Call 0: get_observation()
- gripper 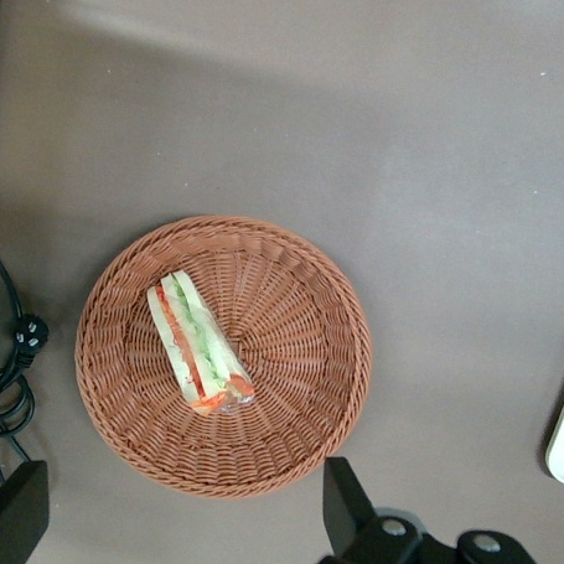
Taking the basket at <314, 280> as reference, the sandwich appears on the left side in the photo.
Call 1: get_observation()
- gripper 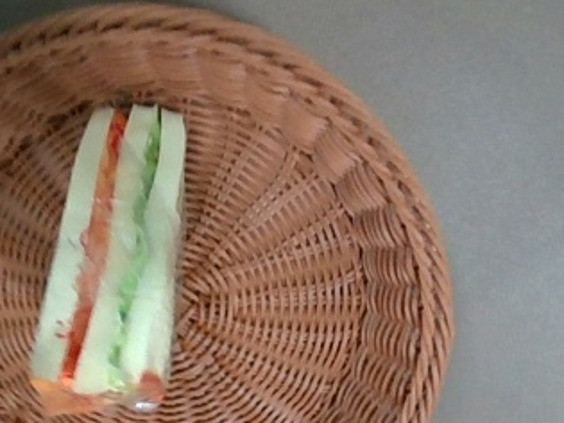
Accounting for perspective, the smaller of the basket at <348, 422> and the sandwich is the sandwich.
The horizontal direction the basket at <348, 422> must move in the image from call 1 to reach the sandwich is left.
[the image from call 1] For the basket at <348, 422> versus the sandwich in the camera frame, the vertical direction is down.
